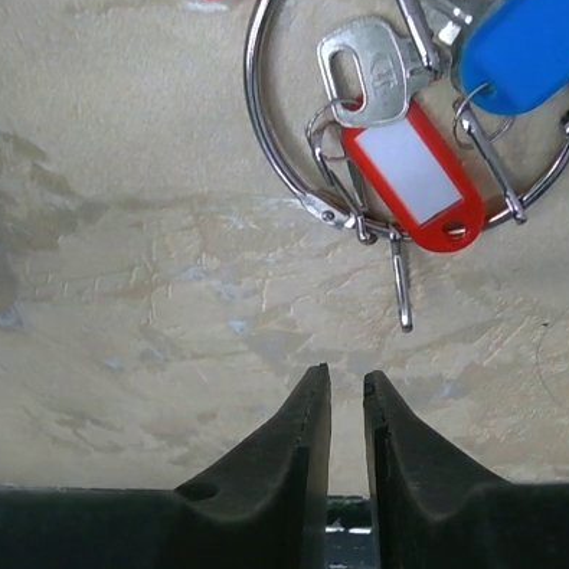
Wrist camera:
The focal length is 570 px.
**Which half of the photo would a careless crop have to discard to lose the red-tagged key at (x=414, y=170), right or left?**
right

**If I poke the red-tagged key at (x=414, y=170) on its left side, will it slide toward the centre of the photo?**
no

